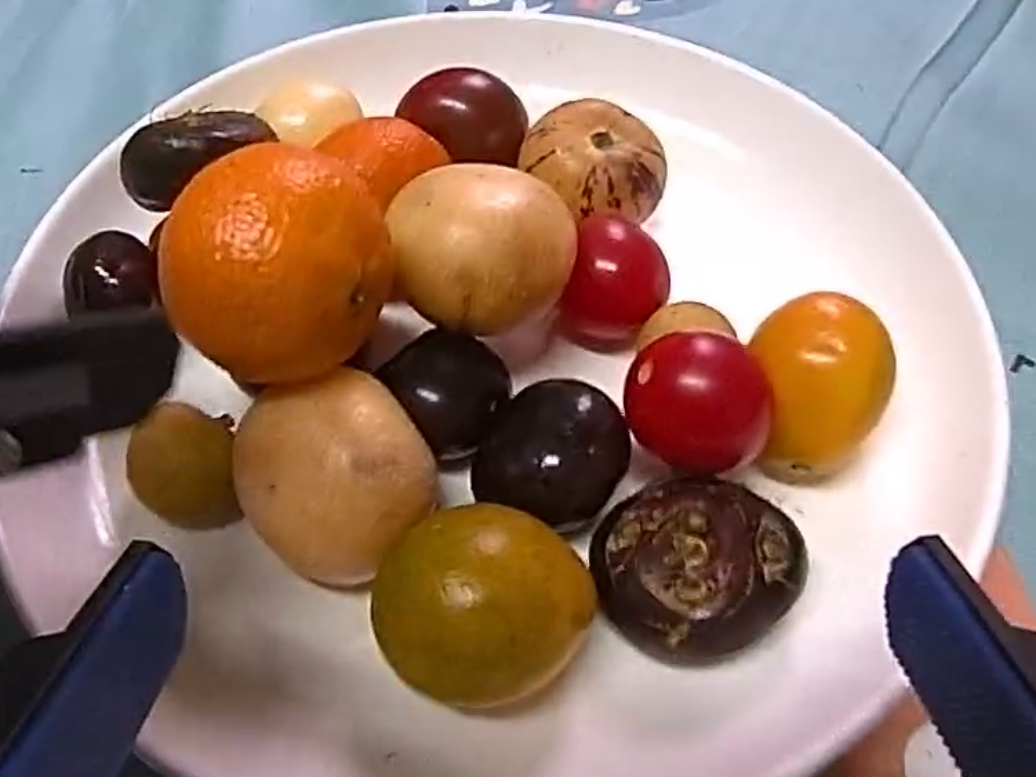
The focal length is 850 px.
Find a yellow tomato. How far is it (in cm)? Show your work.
Position in the image: (824, 348)
Edges: (817, 292), (832, 473)
Span in pixels = sqrt((832 - 817)^2 + (473 - 292)^2) = 182 px
Actual span: about 4.2 cm
Distance from the camera = focal length * actual span / span in pixels = 850 * 4.2 / 182 = 19.6 cm
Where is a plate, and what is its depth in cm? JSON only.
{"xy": [287, 722], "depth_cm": 14.9}
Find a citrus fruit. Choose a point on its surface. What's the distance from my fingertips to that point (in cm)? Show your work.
Where the fingertips would meet: pixel (548, 541), depth: about 12.9 cm
Citrus fruit: pixel (272, 243), depth: about 14.5 cm
Ahead = object depth - fingertip depth = 14.5 - 12.9 = 1.6 cm
Right of the fingertips: about -4.9 cm
Down from the fingertips: about -4.8 cm
Distance = sqrt(ahead^2 + right^2 + down^2) = sqrt(1.6^2 + (-4.9)^2 + (-4.8)^2) = 7.0 cm
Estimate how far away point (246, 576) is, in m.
0.175
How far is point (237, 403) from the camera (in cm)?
20.7
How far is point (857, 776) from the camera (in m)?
0.152
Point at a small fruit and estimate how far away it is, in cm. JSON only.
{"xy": [486, 603], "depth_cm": 14.1}
